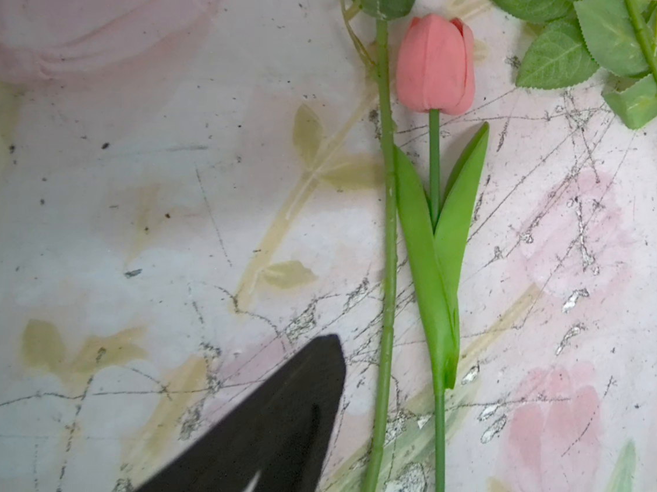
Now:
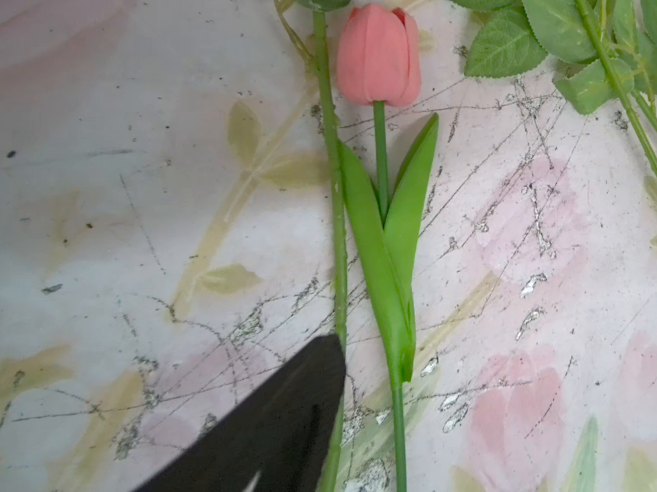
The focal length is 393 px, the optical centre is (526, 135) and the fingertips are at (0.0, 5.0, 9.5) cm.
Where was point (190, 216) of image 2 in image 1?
[256, 211]
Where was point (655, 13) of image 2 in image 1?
out of view
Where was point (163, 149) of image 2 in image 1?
[235, 147]
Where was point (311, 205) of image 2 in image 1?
[365, 207]
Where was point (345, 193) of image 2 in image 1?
[398, 197]
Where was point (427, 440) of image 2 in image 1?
[466, 448]
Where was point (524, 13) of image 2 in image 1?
[578, 25]
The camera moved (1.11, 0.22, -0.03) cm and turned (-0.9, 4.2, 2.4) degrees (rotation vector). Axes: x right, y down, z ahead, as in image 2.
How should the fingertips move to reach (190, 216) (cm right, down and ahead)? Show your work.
Match in image 1: (256, 211)
Lens distortion: small
Corrected for the turn = (256, 211) rotated by (0.9, -4.2, -2.4) degrees = (216, 221)
Parallax in x = 216 - 190 = 26 px
Pixels from centre = 216 - 526 = -310 px
Depth = (focal length * move right - pixels from centre * move ahead) / parallax = (393 * 1.11 - (-310) * (-0.03)) / 26 = (436.23 - 9.3) / 26 = 426.93 / 26 = 16.4 cm
Right of the camera ≈ -14.0 cm
Down from the camera ≈ 3.2 cm
From the fingertips = (right, down, depth) - fingertips = (-14.0, 3.2, 16.4) - (0.0, 5.0, 9.5) = (-14.0, -1.8, 6.9) cm
Between the fingers? no
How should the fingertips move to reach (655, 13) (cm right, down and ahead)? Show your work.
Match in image 1: out of view, so can't triangulate
Depth ≈ 24.8 cm
Right of the camera ≈ 8.1 cm
Down from the camera ≈ -7.2 cm
From the fingertips = (right, down, depth) - fingertips = (8.1, -7.2, 24.8) - (0.0, 5.0, 9.5) = (8.1, -12.2, 15.3) cm
Between the fingers? no
